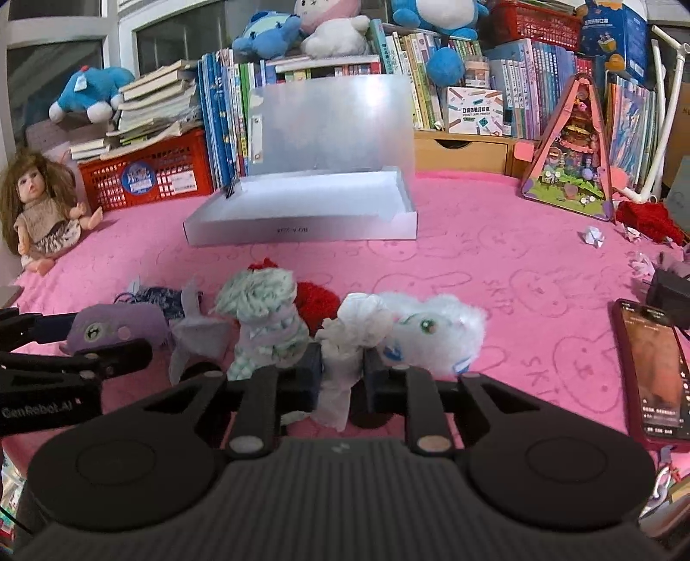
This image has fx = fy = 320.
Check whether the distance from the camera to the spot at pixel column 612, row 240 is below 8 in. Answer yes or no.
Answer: no
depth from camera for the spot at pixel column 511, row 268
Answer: approximately 12.3 in
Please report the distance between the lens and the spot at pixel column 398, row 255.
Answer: approximately 13.8 in
